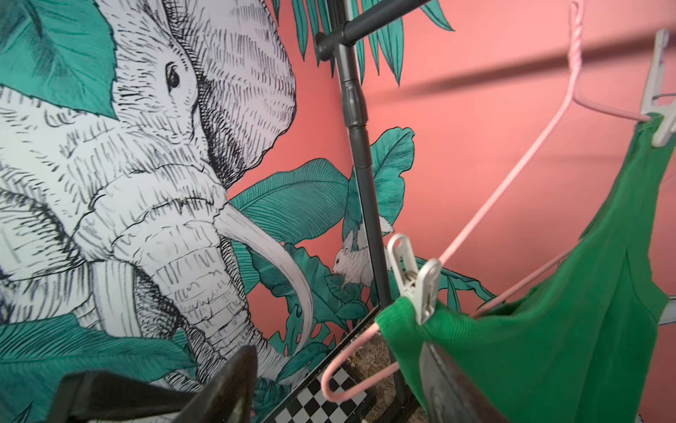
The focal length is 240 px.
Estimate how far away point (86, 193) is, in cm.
35.1
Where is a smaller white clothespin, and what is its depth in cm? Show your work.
Location: (416, 282)
Edge pixels: (396, 283), (440, 269)
Span in the image = √((440 - 396)² + (283 - 269)²) = 46 px
Actual span ≈ 2.5 cm
Depth = focal length · actual span / span in the image = 240 · 2.5 / 46 = 13.0 cm
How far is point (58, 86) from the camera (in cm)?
31.5
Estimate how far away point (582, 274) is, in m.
0.17
